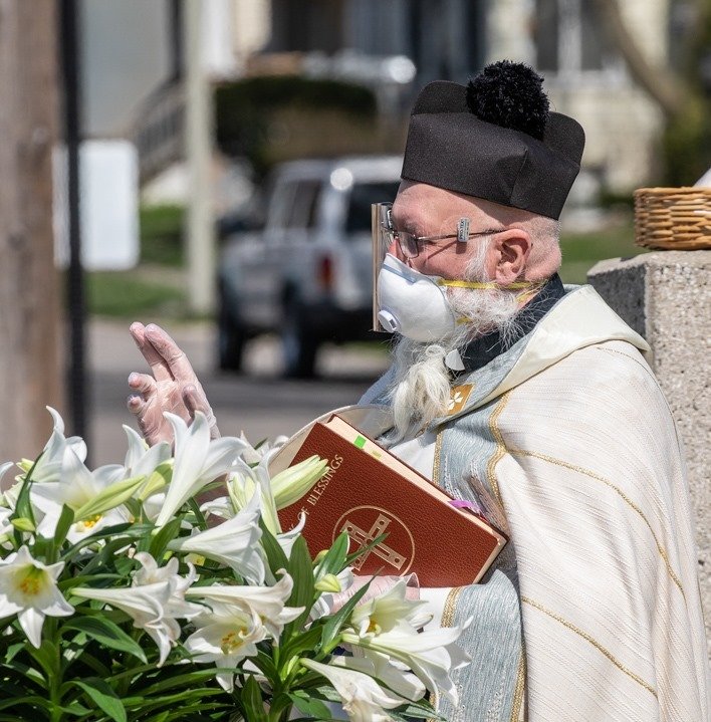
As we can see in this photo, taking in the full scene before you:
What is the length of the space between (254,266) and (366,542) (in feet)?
95.3

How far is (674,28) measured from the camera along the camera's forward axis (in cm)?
6112

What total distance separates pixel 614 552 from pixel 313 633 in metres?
0.99

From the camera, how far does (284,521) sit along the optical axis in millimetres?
5359

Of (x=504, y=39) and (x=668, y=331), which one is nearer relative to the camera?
(x=668, y=331)

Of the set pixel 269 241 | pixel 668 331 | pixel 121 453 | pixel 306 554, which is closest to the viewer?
pixel 306 554

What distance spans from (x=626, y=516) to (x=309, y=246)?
27.2m

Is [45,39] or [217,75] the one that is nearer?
[45,39]

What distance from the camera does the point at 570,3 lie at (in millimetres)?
63969

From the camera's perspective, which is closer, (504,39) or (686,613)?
(686,613)

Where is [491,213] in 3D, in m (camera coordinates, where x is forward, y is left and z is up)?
(5.49, -0.23, 0.25)

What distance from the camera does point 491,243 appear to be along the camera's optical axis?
18.0 feet

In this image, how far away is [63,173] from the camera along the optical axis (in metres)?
13.5

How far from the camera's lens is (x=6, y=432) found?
1139 centimetres

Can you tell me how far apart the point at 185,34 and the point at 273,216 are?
14.2m

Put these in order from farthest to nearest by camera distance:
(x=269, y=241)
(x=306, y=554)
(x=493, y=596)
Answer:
(x=269, y=241) → (x=493, y=596) → (x=306, y=554)

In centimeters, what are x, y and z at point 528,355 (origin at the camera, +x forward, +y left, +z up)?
(532, -28, 1)

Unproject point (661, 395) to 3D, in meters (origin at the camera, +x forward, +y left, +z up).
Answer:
(5.29, -0.50, -0.06)

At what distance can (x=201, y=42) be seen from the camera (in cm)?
4628

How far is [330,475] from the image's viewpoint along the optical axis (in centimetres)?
515

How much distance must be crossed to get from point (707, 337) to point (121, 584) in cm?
259

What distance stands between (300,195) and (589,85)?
30.8 m

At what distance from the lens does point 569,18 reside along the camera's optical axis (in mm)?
63469
